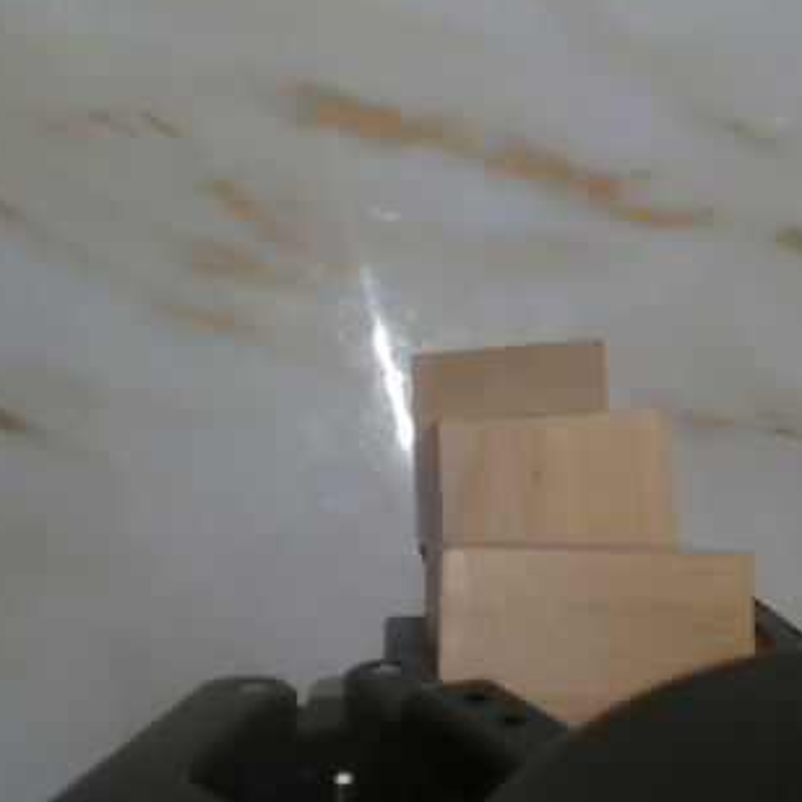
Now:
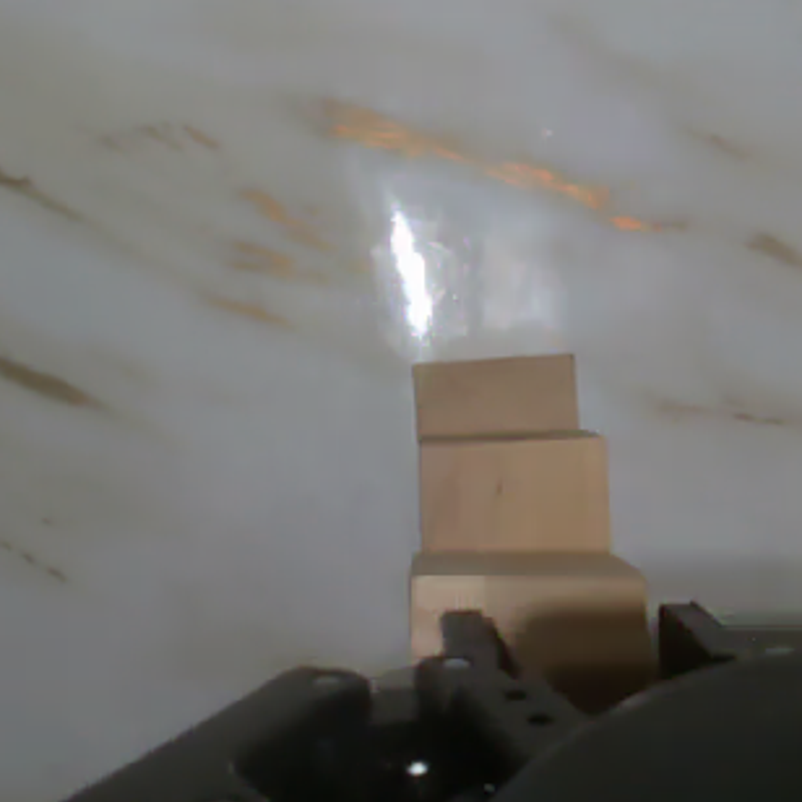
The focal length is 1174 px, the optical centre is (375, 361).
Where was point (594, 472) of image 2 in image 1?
[652, 449]
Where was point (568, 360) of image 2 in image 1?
[596, 346]
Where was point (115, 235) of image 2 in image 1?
[59, 233]
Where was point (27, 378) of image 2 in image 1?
out of view
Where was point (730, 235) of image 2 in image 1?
[756, 229]
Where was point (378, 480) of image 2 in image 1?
[365, 510]
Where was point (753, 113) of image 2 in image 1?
[774, 99]
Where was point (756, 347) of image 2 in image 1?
[791, 352]
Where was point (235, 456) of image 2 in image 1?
[196, 485]
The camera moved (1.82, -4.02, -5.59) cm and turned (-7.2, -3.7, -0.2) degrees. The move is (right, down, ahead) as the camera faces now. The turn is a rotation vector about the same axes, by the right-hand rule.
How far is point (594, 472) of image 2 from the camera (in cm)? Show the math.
Match in image 1: (652, 449)
Lens distortion: small
With the camera's turn undone = (652, 449) rotated by (7.2, 3.7, 0.2) degrees = (733, 303)
Parallax in y = 303 - 472 = -169 px
Pixels from centre = 303 - 361 = -58 px
Depth = (focal length · move down - pixels from centre · move ahead) / parallax = (1174 · (-4.02) - (-58) · (-5.59)) / (-169) = (-4719.48 - 324.22) / (-169) = -5043.7 / (-169) = 29.8 cm
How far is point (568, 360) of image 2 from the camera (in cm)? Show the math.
Match in image 1: (596, 346)
Lens distortion: small
With the camera's turn undone = (596, 346) rotated by (7.2, 3.7, 0.2) degrees = (679, 197)
Parallax in y = 197 - 360 = -163 px
Pixels from centre = 197 - 361 = -164 px
Depth = (focal length · move down - pixels from centre · move ahead) / parallax = (1174 · (-4.02) - (-164) · (-5.59)) / (-163) = (-4719.48 - 916.76) / (-163) = -5636.24 / (-163) = 34.6 cm
